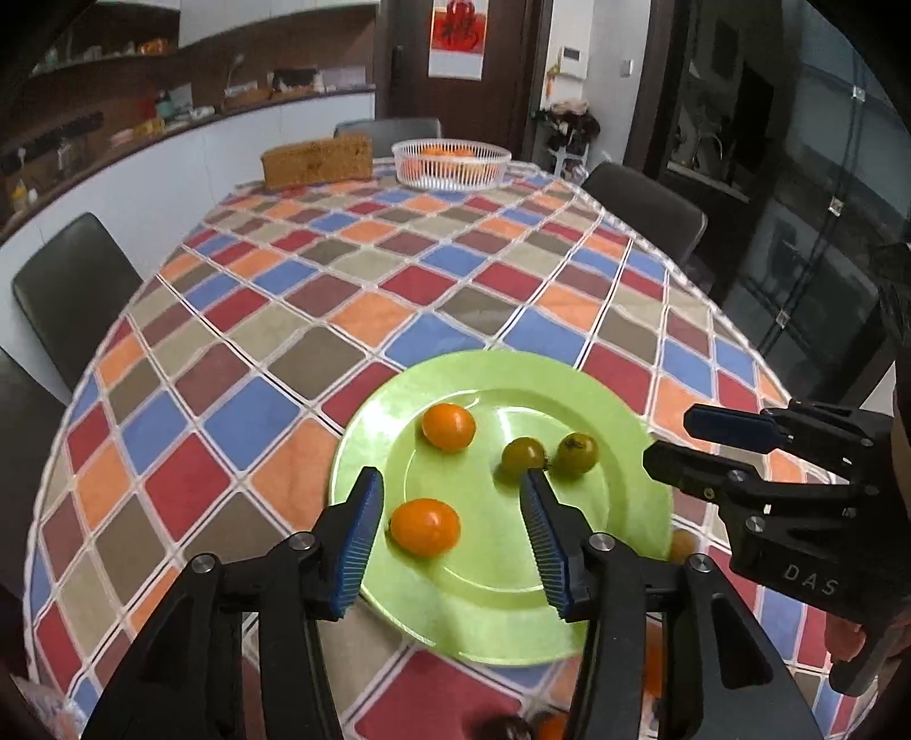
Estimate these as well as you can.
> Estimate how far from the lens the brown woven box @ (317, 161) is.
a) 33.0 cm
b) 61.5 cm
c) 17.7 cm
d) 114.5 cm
b) 61.5 cm
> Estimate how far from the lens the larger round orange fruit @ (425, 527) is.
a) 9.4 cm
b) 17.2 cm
b) 17.2 cm
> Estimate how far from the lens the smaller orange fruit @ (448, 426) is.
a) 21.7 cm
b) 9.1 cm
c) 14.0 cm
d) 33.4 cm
a) 21.7 cm
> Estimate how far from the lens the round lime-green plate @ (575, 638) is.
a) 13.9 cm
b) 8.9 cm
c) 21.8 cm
a) 13.9 cm
